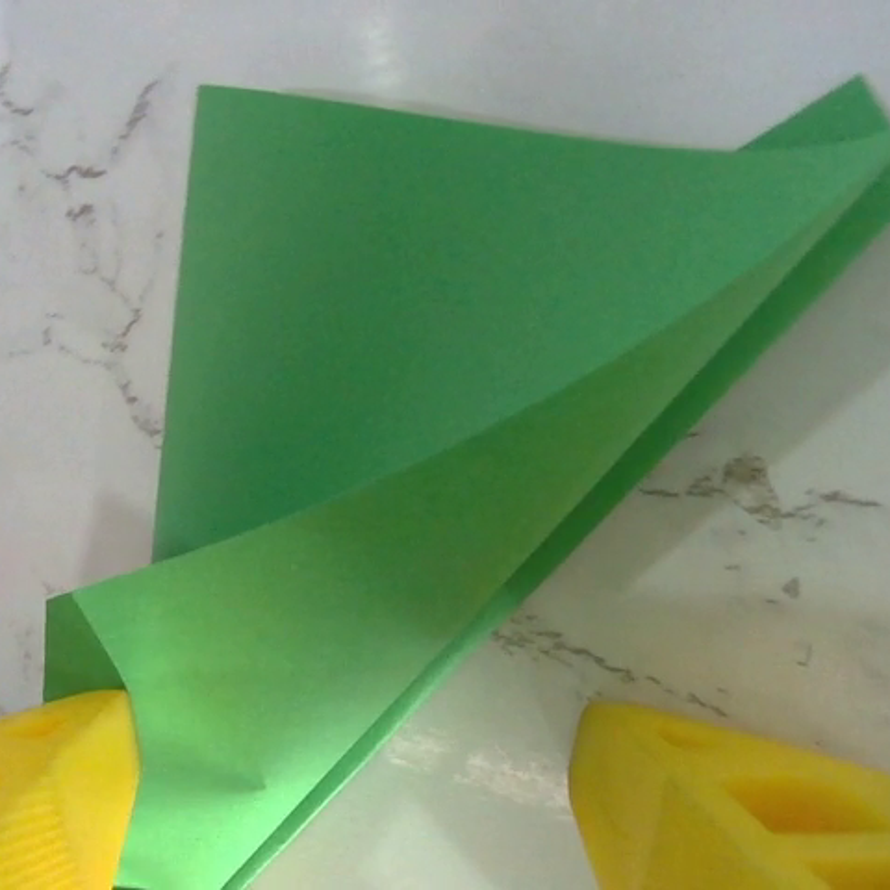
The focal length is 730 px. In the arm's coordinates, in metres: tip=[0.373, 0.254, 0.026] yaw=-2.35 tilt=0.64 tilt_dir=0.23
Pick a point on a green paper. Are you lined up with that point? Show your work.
Green paper: pixel (451, 325)
Spot straight below the gripper: (382, 716)
Offset right in the picture ≈ 0.008 m
Offset up in the picture ≈ 0.052 m
Picture right, in the arm's axes = (cos(yaw), sin(yaw)) = (cos(-2.35), sin(-2.35)) = (-0.703, -0.711)
Picture up, in the arm's axes = (-sin(yaw), cos(yaw)) = (0.711, -0.703)
Move = offset right × picture right + offset up × picture up = 0.008 × (-0.703, -0.711) + 0.052 × (0.711, -0.703) = (0.031, -0.042) m
Goal = tip + move = (0.373, 0.254) + (0.031, -0.042) = (0.404, 0.212) m
Length of the move = √(0.031² + (-0.042)²) = 0.052 m
Lined up (within 0.02 m)? 0.052 ≥ 0.02, so no
